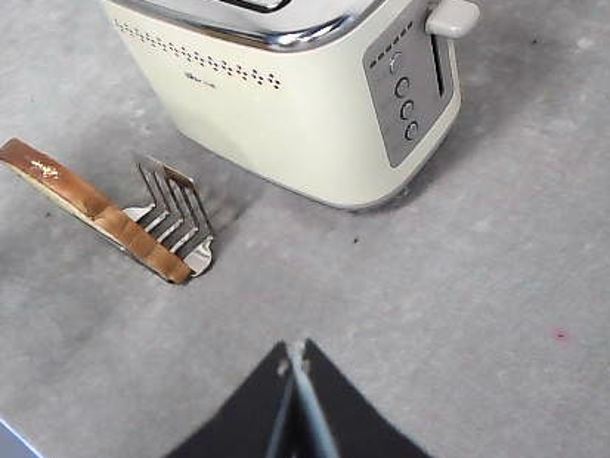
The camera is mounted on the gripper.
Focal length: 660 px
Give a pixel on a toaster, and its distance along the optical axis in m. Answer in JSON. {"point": [284, 70], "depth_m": 0.393}
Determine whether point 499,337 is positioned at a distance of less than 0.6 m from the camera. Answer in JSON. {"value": true}
